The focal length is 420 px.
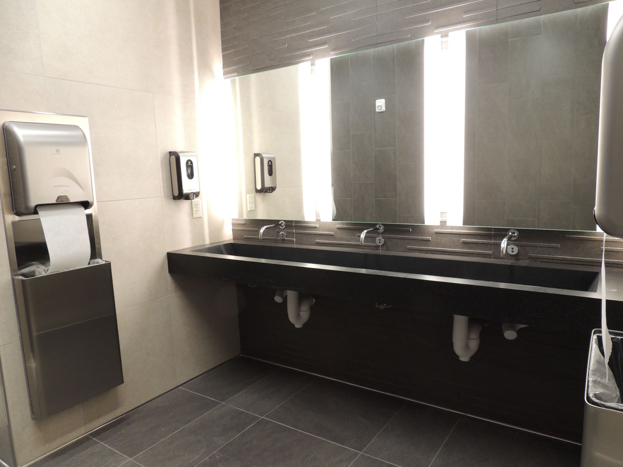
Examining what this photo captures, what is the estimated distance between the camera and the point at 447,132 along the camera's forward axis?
2.05 meters

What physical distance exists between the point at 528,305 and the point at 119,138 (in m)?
2.14

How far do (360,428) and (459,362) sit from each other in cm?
63

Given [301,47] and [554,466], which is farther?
[301,47]

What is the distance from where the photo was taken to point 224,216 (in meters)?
3.00

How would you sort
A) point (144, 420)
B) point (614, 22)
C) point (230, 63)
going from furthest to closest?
point (230, 63) > point (144, 420) > point (614, 22)

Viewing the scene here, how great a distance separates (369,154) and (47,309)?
1765mm

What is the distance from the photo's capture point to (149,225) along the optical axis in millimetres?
2506

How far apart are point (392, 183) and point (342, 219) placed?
38 cm

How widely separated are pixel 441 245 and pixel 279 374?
55.8 inches

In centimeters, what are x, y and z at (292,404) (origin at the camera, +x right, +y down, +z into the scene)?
(-11, 100, 246)

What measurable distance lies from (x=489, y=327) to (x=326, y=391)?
1.05 metres

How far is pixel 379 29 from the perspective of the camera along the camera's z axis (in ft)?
7.34

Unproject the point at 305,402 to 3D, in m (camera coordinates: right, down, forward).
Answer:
(-0.04, 0.99, 2.48)

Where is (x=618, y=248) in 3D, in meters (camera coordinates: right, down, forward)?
(1.29, 0.06, 1.77)

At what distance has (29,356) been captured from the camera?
1944 millimetres

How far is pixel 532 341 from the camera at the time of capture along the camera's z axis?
204 cm

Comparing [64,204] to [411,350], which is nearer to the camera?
[64,204]

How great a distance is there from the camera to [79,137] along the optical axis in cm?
205

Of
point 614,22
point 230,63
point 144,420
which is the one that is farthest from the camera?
point 230,63

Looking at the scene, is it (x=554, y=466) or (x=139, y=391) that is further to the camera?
(x=139, y=391)

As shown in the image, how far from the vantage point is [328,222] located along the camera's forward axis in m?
2.57

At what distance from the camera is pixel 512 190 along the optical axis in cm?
194
